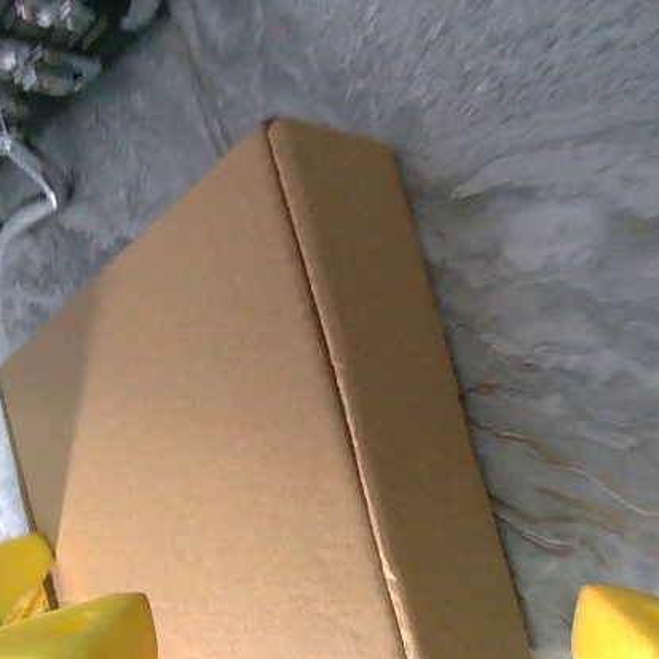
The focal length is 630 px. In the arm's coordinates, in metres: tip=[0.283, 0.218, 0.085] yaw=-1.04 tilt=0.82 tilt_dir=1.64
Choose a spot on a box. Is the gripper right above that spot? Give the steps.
Box: pixel (240, 438)
Going straight down, the gripper lands at: (571, 511)
Offset right in the picture ≈ -0.066 m
Offset up in the picture ≈ 0.016 m
Picture right, in the arm's axes = (cos(yaw), sin(yaw)) = (cos(-1.04), sin(-1.04)) = (0.506, -0.862)
Picture up, in the arm's axes = (-sin(yaw), cos(yaw)) = (0.862, 0.506)
Move = offset right × picture right + offset up × picture up = -0.066 × (0.506, -0.862) + 0.016 × (0.862, 0.506) = (-0.020, 0.065) m
Goal = tip + move = (0.283, 0.218) + (-0.020, 0.065) = (0.263, 0.283) m
Distance to move = √((-0.020)² + 0.065²) = 0.068 m
Lined up (within 0.02 m)? 0.068 ≥ 0.02, so no
